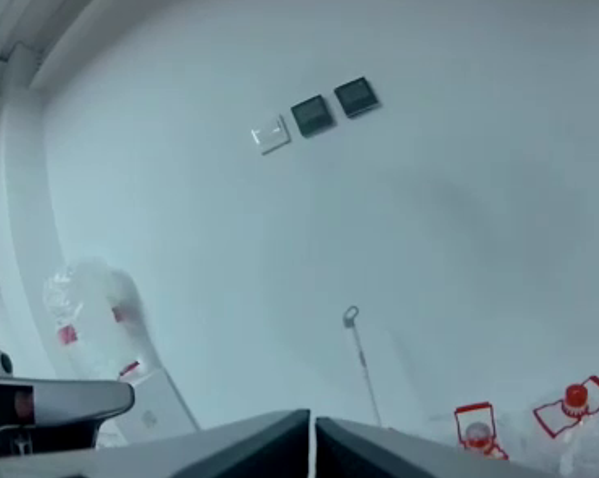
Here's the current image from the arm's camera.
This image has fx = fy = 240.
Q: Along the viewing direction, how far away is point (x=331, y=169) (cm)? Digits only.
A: 63.7
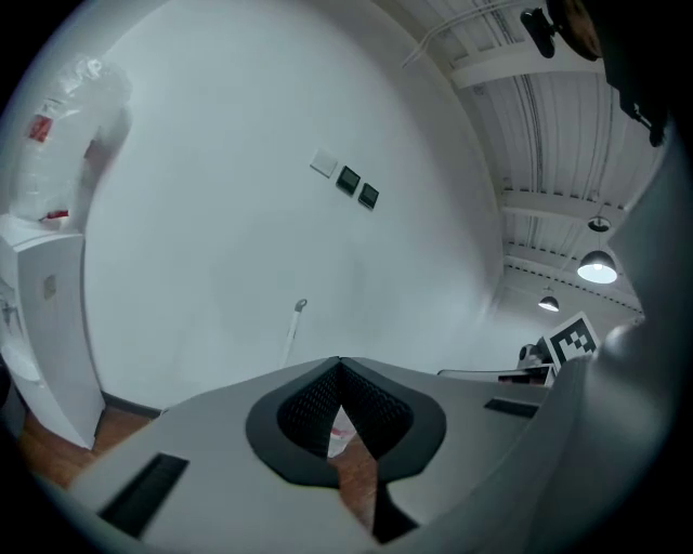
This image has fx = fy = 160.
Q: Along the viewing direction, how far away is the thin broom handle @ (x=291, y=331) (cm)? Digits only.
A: 65.4
